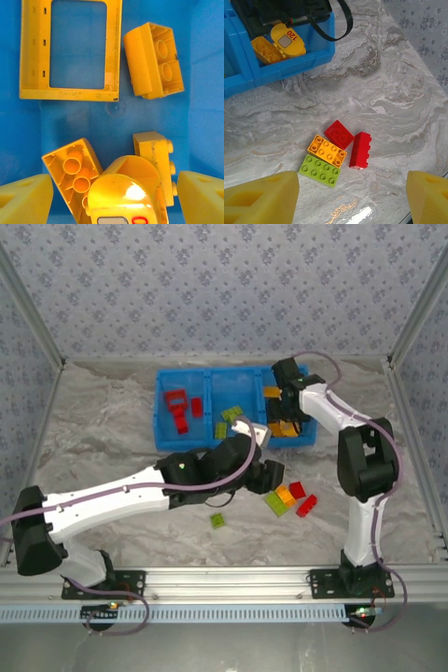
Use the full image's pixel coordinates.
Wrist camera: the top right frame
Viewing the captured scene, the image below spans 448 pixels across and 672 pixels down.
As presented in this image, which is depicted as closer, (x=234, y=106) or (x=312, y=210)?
(x=312, y=210)

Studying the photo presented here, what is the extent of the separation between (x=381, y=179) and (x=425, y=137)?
6.14 inches

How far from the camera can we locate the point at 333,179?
0.297 meters

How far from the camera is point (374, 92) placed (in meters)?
0.417

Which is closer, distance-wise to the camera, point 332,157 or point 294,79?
point 332,157

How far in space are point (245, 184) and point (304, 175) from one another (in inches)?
9.12

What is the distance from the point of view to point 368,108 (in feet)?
1.301

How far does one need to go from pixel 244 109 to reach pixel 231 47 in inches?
4.09

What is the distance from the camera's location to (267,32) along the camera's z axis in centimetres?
25.0

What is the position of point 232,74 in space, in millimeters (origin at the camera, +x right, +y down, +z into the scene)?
(-178, -65, 328)

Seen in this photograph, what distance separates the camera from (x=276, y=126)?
32.4cm

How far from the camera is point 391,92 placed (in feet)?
1.420

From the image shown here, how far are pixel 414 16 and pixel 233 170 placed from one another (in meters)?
0.627

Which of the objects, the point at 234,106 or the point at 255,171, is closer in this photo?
the point at 255,171

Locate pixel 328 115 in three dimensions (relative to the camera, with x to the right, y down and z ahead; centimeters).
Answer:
(-1.4, 0.7, 36.1)

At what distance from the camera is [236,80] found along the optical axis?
0.275 m

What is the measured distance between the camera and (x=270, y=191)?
0.070 metres
